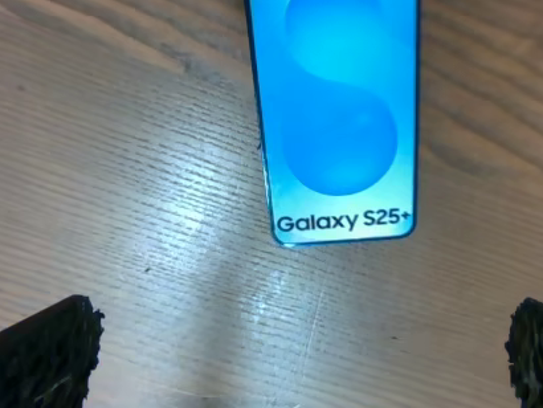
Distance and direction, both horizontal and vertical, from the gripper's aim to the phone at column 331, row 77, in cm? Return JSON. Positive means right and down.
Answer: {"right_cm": 1.1, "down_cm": -2.4}
